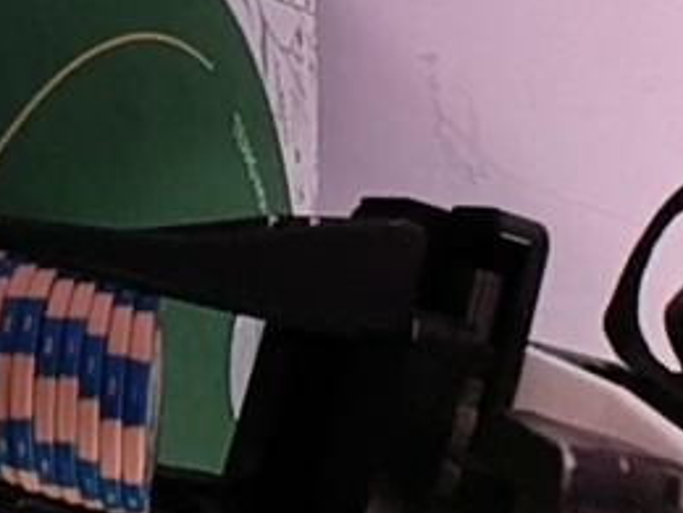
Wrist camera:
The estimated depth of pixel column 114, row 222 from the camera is 25.1 centimeters.
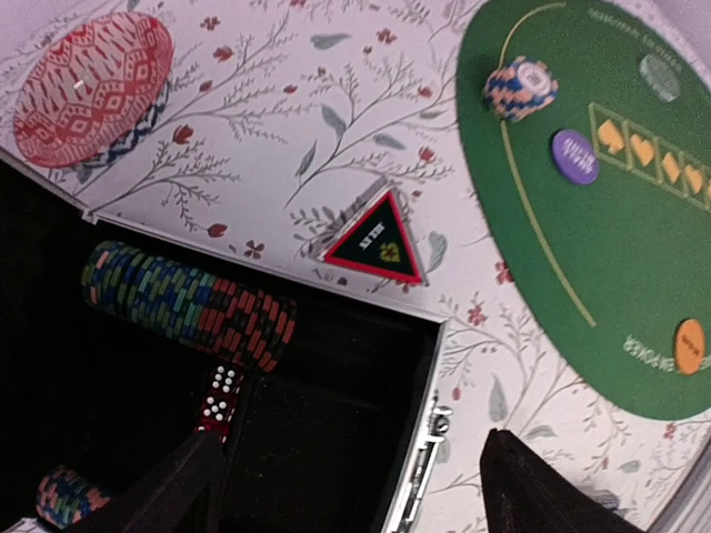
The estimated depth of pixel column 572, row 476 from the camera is 21.1 centimeters.
